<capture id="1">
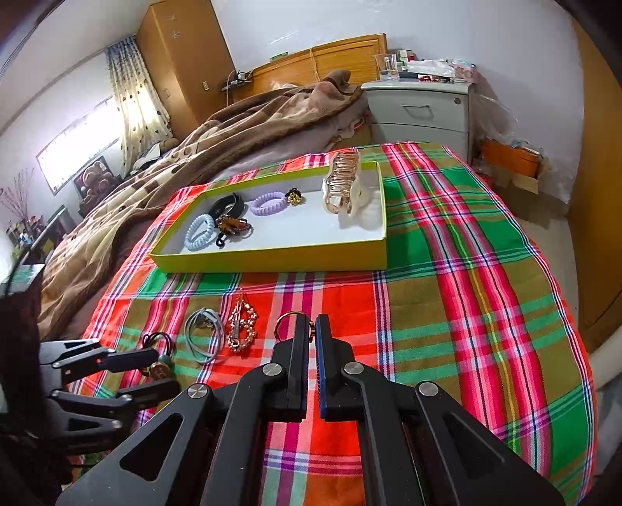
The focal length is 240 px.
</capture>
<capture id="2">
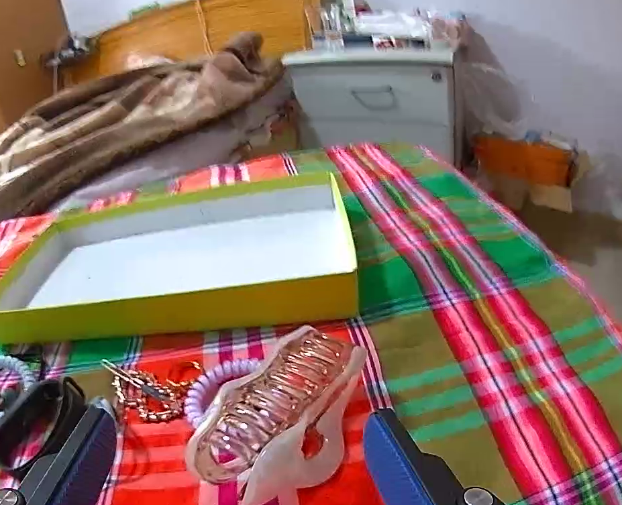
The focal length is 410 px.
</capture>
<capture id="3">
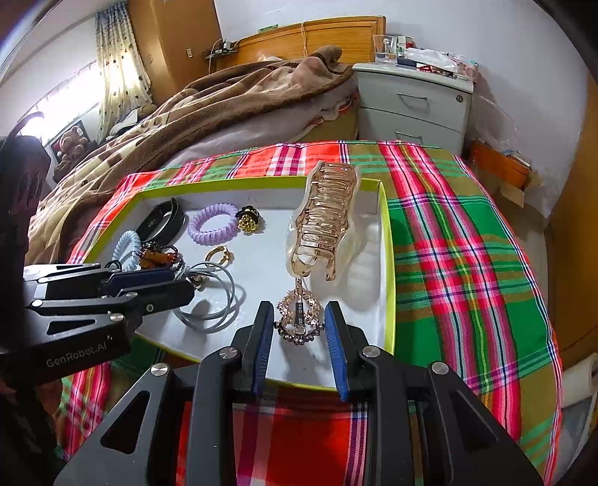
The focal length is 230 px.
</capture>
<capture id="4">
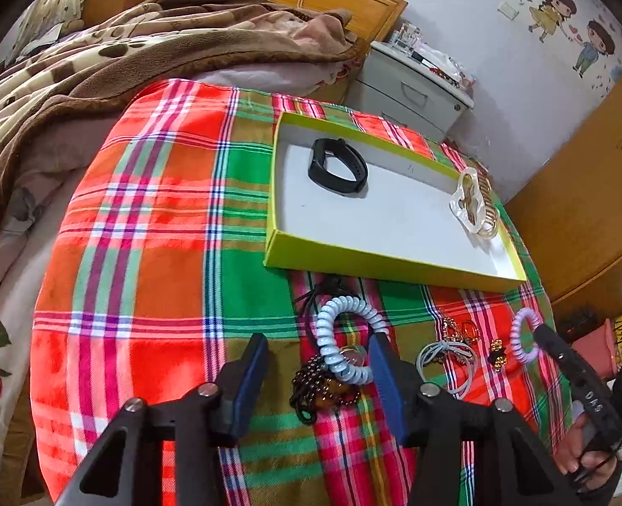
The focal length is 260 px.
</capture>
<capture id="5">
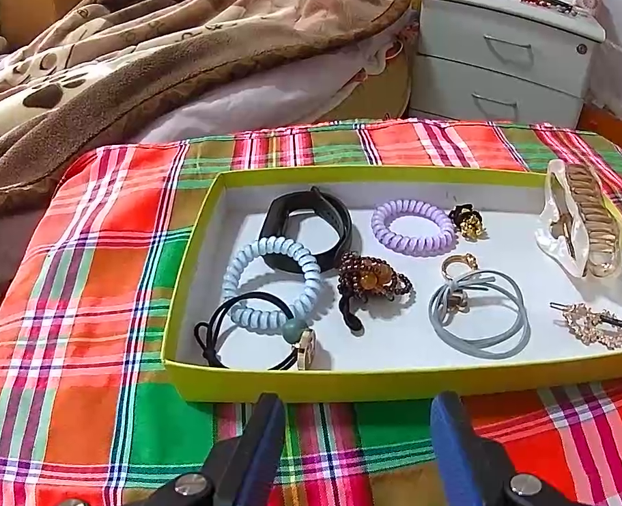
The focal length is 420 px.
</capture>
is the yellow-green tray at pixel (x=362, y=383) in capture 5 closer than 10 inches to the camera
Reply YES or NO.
YES
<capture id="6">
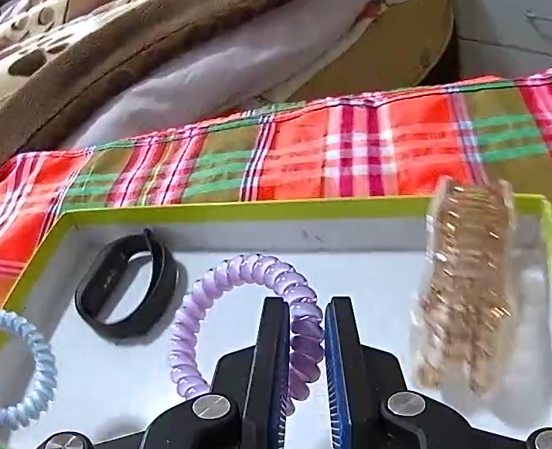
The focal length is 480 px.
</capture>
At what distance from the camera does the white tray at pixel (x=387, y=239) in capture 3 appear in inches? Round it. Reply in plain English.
The white tray at pixel (x=387, y=239) in capture 3 sits about 5 inches away.
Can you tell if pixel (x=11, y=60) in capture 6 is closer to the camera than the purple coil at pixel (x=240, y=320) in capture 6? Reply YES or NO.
NO
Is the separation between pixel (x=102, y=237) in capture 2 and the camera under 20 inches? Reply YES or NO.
YES
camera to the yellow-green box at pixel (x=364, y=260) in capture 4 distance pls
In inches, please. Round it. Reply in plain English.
6 inches.
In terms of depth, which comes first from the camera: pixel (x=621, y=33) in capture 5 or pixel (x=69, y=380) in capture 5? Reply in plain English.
It's pixel (x=69, y=380) in capture 5.
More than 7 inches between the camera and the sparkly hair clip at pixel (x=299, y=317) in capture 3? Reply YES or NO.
NO
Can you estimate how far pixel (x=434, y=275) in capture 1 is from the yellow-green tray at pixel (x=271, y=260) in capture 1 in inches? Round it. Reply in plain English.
Approximately 5 inches.
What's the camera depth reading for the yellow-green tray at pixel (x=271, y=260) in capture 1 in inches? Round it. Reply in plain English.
8 inches or so.
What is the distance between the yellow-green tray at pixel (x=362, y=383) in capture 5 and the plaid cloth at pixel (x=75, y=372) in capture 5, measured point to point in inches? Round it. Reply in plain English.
Around 6 inches, point to point.
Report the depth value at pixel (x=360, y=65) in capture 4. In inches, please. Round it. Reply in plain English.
About 29 inches from the camera.
